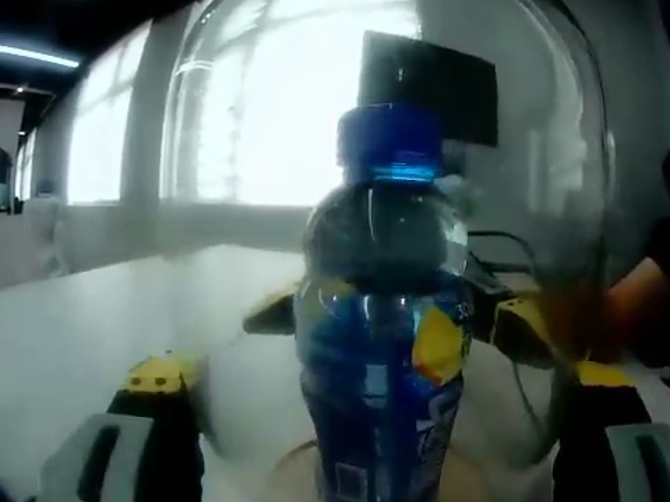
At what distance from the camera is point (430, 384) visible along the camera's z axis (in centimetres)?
8.5

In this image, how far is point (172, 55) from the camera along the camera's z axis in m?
1.723

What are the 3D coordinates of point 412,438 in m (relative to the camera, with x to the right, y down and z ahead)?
(0.025, 0.067, 0.087)

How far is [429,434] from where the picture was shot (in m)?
0.089

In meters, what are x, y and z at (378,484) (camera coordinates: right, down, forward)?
(0.013, 0.094, 0.090)

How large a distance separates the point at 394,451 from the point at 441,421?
0.068 ft

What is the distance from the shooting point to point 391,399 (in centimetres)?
8.3

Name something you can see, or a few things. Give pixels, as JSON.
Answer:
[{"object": "clear dome cover", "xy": [387, 82]}, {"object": "Mizone bottle", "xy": [384, 361]}]

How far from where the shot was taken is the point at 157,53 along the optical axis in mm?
1736

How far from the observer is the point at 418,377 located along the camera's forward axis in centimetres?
8.3

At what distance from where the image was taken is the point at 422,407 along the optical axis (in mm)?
85

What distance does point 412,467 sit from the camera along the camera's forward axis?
0.295ft
